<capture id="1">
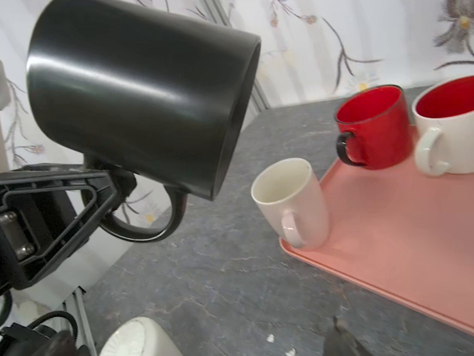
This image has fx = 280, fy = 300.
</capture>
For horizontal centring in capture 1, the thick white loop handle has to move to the left.
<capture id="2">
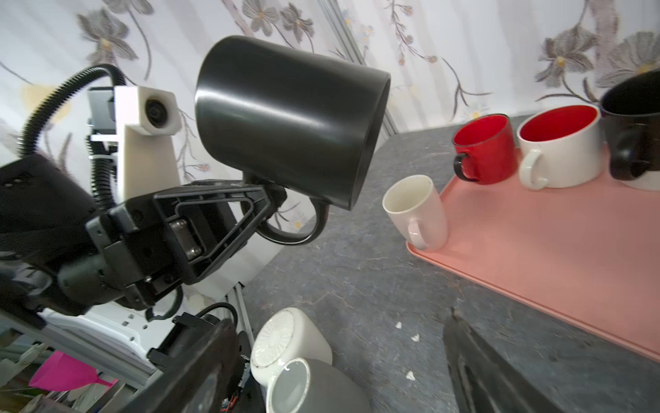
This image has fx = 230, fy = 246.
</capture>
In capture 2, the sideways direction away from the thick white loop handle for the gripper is left.
